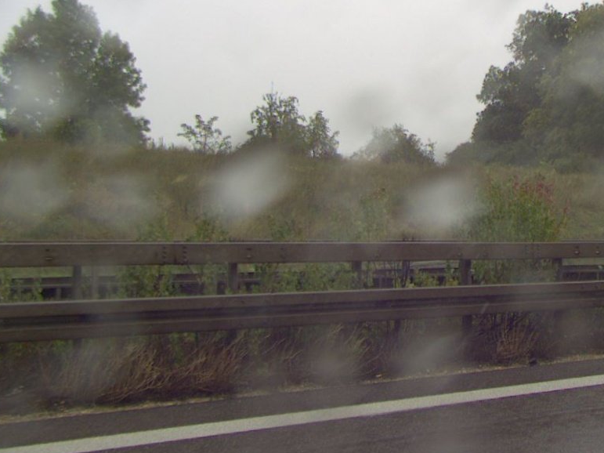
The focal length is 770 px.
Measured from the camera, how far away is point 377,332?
335 inches

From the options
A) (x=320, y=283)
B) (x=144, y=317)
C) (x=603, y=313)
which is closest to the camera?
(x=144, y=317)

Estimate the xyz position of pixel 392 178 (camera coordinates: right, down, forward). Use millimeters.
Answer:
(4938, -2498, 41284)

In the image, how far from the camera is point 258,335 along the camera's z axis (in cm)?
748

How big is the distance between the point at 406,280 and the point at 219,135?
32.0m

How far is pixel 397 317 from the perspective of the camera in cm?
898

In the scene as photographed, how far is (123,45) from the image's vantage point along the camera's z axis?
2099 inches

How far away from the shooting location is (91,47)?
166 ft

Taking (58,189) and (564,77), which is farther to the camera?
(564,77)

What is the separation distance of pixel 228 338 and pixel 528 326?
3803 millimetres

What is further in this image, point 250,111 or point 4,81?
point 250,111

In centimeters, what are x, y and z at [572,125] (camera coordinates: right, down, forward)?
(2523, -904, 6934)

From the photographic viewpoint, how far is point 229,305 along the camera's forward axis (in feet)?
22.6

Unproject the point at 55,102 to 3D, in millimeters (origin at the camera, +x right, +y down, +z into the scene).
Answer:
(-14463, -7130, 47944)

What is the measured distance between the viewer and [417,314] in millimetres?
7607

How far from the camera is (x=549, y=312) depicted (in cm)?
881

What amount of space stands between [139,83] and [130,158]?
17480mm

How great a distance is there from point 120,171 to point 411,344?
2980 cm

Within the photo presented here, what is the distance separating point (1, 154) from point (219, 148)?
10479 millimetres

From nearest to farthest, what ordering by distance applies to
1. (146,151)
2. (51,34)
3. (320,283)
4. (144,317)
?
(144,317), (320,283), (146,151), (51,34)

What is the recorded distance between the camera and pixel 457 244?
8.11 metres

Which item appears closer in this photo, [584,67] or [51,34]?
[51,34]

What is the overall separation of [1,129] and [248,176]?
11.5 m
